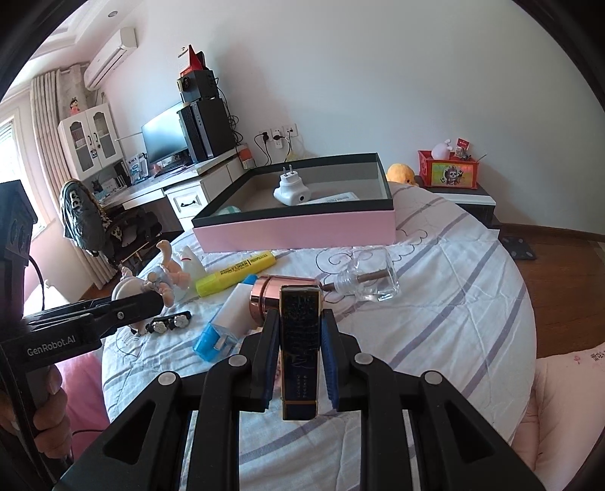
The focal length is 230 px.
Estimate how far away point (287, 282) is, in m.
0.19
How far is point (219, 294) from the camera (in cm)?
25.8
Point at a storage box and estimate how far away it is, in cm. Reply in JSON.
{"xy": [452, 173], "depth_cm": 98.4}
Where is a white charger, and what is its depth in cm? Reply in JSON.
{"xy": [290, 193], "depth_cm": 37.5}
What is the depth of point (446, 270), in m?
0.21
